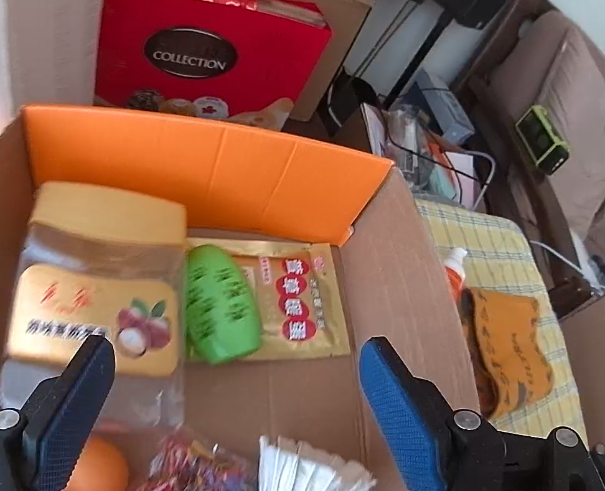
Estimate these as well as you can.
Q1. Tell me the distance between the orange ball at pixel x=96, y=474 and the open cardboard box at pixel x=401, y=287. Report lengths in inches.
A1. Around 7.9 inches, point to point.

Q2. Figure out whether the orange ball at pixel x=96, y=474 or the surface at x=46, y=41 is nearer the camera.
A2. The nearer one is the orange ball at pixel x=96, y=474.

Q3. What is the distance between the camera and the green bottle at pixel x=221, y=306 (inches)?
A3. Roughly 8.2 inches.

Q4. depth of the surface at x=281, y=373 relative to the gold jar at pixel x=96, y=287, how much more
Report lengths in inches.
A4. 3.1 inches behind.

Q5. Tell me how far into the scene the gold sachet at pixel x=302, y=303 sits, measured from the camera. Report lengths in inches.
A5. 10.2 inches or so.

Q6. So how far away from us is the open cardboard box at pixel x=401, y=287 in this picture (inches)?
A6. Estimated at 9.3 inches.

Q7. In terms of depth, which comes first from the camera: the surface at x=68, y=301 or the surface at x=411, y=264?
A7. The surface at x=68, y=301 is in front.

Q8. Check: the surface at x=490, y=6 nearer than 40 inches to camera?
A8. yes

